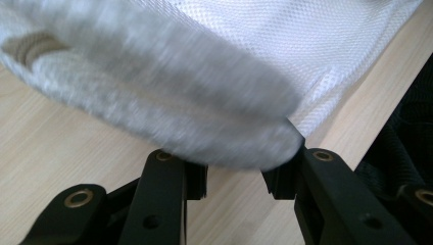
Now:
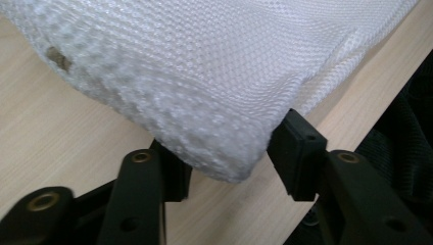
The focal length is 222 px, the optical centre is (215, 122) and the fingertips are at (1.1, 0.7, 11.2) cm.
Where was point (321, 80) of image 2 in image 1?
[298, 123]
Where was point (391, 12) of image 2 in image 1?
[367, 49]
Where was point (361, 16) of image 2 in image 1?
[337, 55]
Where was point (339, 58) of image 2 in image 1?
[316, 99]
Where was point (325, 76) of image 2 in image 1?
[302, 119]
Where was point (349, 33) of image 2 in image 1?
[323, 73]
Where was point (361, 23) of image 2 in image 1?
[336, 62]
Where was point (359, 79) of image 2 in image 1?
[343, 114]
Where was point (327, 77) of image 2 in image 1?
[304, 120]
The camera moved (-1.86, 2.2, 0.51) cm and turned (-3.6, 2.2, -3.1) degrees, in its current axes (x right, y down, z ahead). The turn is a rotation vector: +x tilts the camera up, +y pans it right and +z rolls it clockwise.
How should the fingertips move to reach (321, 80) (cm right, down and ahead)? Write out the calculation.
Match in image 1: (298, 123)
Lens distortion: small
Corrected for the turn = (298, 123) rotated by (3.6, -2.2, 3.1) degrees = (289, 113)
Shift in y = 113 − 80 = 33 px
Pixels from centre = 113 − 122 = -9 px
Depth = (focal length × move down − pixels from centre × move ahead) / shift = (222 × 2.2 − (-9) × 0.51) / 33 = (488.4 − (-4.59)) / 33 = 492.99 / 33 = 14.9 cm
Right of the camera = (x − centre x) × depth / focal length = (321 − 215) × 14.9 / 222 = 7.1 cm
Down from the camera = (y − centre y) × depth / focal length = (80 − 122) × 14.9 / 222 = -2.8 cm
From the fingertips = (right, down, depth) − fingertips = (7.1, -2.8, 14.9) − (1.1, 0.7, 11.2) = (6.0, -3.5, 3.7) cm
Between the fingers? no
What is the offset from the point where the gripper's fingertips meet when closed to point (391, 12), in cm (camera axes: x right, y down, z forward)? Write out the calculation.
Match in image 1: (367, 49)
Lens distortion: small
Corrected for the turn = (367, 49) rotated by (3.6, -2.2, 3.1) degrees = (362, 43)
Shift in y = 43 − 12 = 31 px
Pixels from centre = 43 − 122 = -79 px
Depth = (focal length × move down − pixels from centre × move ahead) / shift = (222 × 2.2 − (-79) × 0.51) / 31 = (488.4 − (-40.29)) / 31 = 528.69 / 31 = 17.1 cm
Right of the camera ≈ 13.8 cm
Down from the camera ≈ -8.6 cm
From the fingertips = (right, down, depth) − fingertips = (13.8, -8.6, 17.1) − (1.1, 0.7, 11.2) = (12.7, -9.3, 5.9) cm
Between the fingers? no
